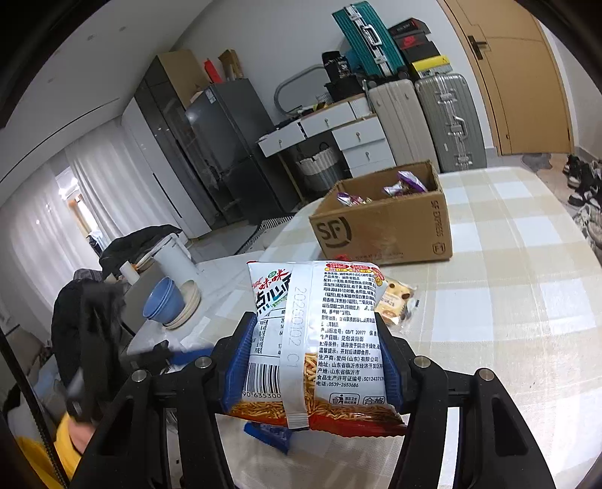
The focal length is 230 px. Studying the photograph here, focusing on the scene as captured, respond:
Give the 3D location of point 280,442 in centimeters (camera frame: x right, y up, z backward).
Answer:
(-3.1, -18.8, -18.4)

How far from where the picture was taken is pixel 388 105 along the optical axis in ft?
3.75

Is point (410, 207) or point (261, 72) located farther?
point (261, 72)

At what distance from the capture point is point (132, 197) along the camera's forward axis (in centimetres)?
246.6

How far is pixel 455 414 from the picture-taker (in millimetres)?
143

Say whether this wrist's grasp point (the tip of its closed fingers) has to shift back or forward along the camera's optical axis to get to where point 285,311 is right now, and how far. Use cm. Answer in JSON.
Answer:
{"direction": "back", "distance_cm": 2.5}

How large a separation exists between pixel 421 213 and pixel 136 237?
198.9cm

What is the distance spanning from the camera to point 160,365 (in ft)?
0.62

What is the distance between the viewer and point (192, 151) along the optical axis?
6.685 ft

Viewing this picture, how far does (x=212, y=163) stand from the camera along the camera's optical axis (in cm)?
202.6

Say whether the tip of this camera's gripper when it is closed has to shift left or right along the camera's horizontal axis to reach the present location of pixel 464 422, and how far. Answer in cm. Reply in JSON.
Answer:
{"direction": "right", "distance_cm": 5.3}

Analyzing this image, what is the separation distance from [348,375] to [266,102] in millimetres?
2387

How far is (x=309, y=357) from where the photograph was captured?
9.1cm

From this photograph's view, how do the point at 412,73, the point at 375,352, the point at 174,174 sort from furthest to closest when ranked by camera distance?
the point at 174,174
the point at 412,73
the point at 375,352

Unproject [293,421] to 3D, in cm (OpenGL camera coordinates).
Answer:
(-0.8, -7.0, -8.4)

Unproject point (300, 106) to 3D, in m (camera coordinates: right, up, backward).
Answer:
(-0.092, 1.373, -1.730)

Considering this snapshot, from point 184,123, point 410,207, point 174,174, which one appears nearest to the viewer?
point 410,207

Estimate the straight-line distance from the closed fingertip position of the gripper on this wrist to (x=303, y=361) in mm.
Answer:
40

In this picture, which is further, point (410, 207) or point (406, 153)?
point (406, 153)

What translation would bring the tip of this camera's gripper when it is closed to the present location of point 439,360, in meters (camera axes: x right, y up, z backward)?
(0.129, -0.065, -0.064)

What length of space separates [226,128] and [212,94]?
354 mm

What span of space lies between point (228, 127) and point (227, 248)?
3.906 ft

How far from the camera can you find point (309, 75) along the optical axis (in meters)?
1.49

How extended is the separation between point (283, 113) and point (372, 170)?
1065mm

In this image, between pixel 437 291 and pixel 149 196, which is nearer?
pixel 437 291

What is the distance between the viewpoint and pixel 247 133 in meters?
1.73

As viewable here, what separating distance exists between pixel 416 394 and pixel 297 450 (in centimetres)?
19.9
